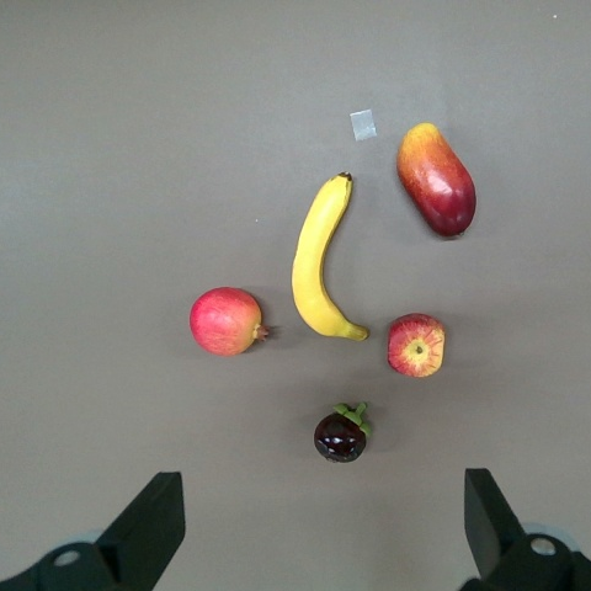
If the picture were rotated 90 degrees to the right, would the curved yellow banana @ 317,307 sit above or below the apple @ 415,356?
above
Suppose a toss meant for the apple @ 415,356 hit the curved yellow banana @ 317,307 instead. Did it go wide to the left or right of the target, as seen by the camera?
left
